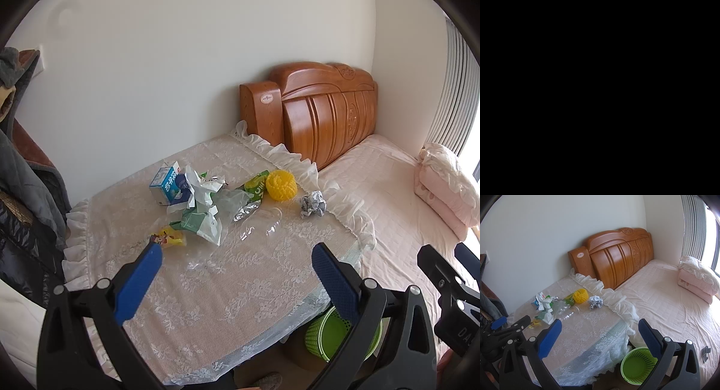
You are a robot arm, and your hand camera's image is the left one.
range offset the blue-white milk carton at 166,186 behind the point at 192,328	17.0cm
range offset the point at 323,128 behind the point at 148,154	21.9cm
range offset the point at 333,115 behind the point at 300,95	14.6cm
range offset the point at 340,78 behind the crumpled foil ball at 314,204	37.9cm
